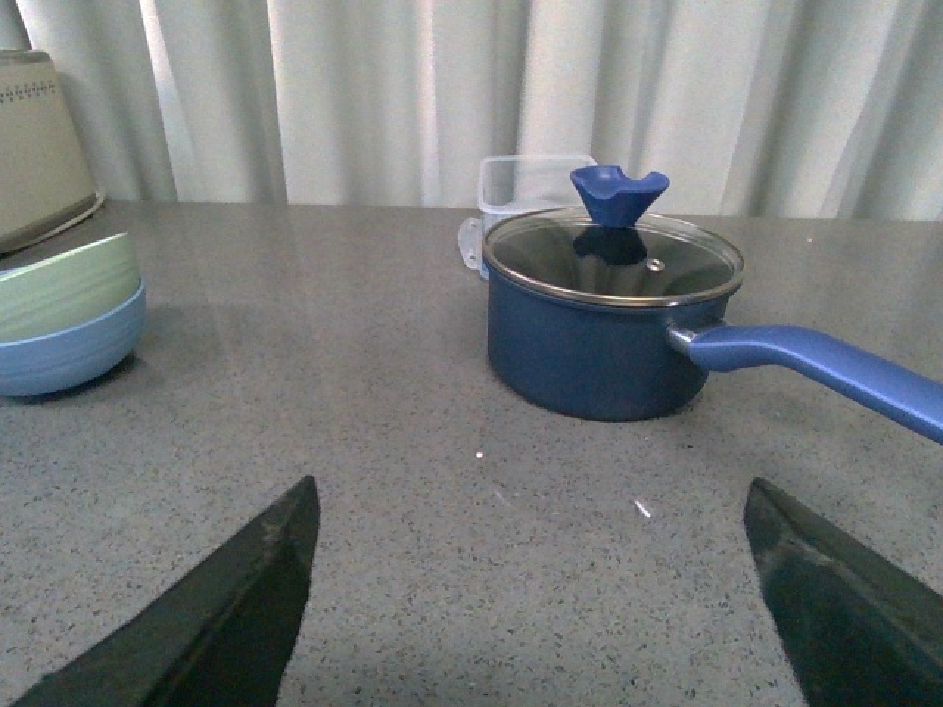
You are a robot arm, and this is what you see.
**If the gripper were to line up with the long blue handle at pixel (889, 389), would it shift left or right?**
right

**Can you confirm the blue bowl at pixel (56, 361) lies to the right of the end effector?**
no

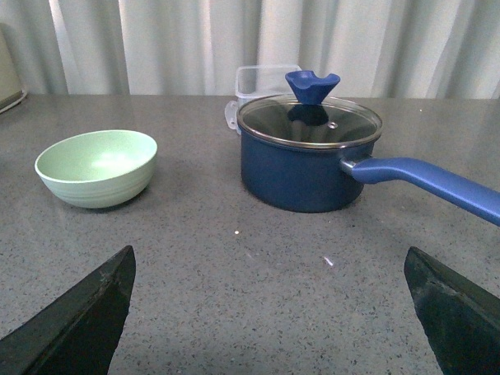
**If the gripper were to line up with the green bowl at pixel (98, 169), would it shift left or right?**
left

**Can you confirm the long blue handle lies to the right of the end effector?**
yes

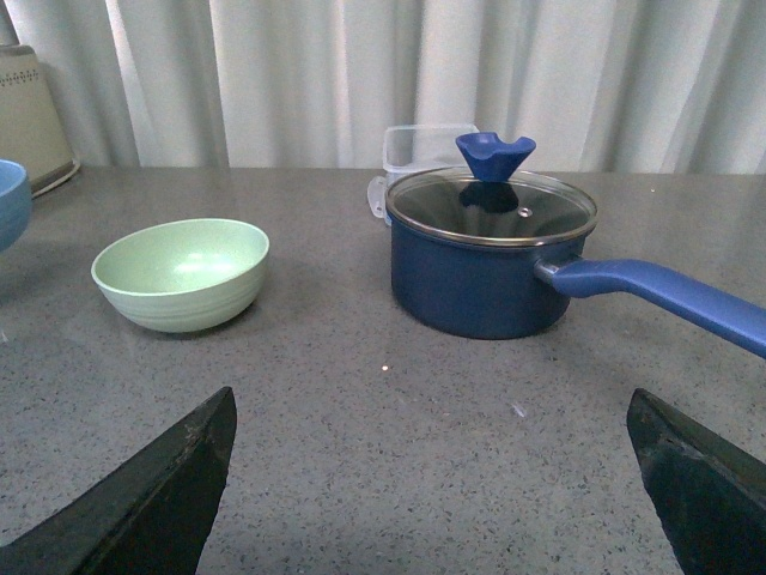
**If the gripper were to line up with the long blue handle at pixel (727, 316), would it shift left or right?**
right

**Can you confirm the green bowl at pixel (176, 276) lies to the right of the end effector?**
no

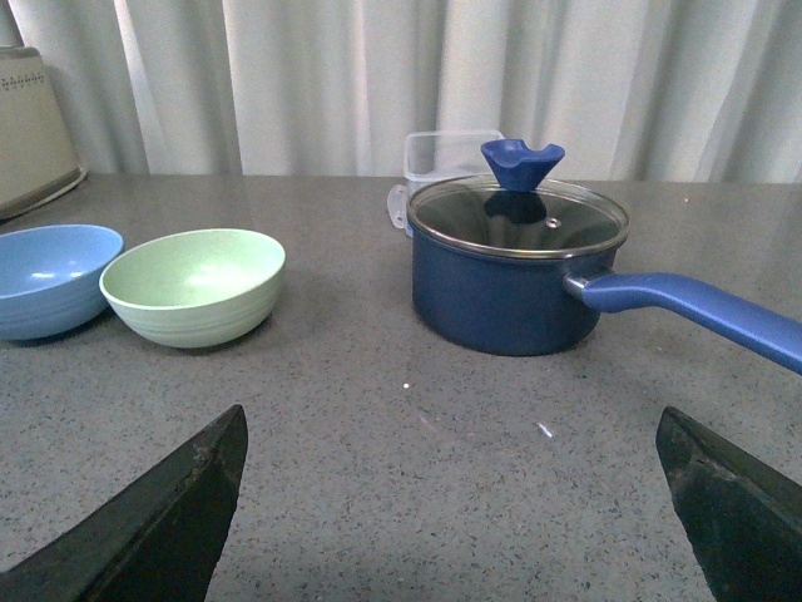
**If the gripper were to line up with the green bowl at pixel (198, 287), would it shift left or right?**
left

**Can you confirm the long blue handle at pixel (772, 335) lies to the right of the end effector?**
yes

